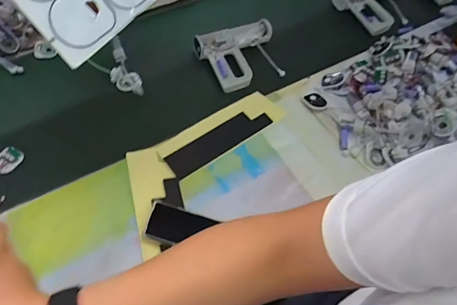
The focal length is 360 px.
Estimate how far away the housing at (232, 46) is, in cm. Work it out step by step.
Edge pixels: (194, 50), (272, 27)
Actual size ≈ 20.9 cm
Apparent size = √((272 − 194)² + (50 − 27)²) = 81 px
Depth = focal length × actual size ÷ apparent size = 360 × 20.9 ÷ 81 = 92.9 cm
